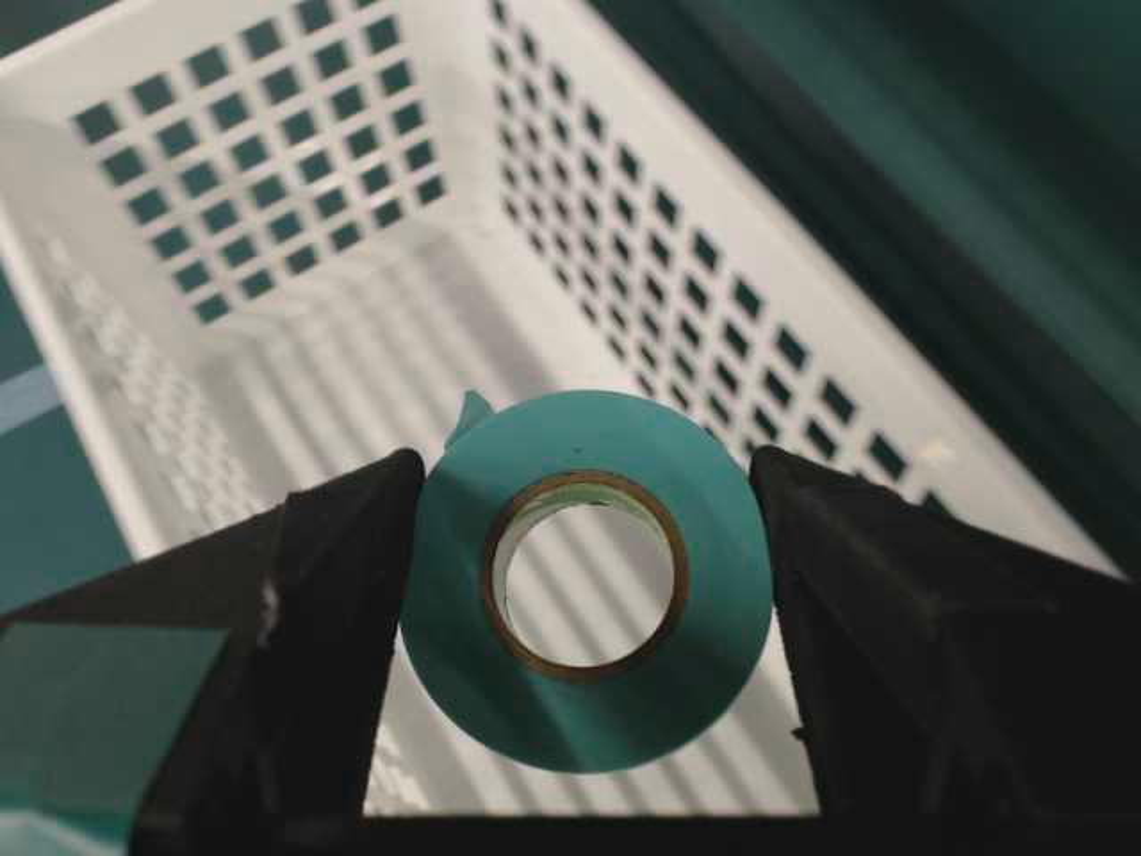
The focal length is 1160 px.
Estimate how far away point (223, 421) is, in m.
0.359
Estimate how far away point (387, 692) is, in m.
0.318
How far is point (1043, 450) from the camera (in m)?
0.325
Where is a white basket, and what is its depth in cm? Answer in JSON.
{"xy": [580, 239], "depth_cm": 32.3}
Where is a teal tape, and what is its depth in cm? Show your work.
Position in the image: (619, 721)
Endpoints: (563, 769), (618, 395)
Size in pixels = √((618 − 563)² + (769 − 395)²) = 378 px
Physical size ≈ 4.6 cm
Distance from the camera = focal length × physical size / size in pixels = 1160 × 4.6 / 378 = 14.1 cm
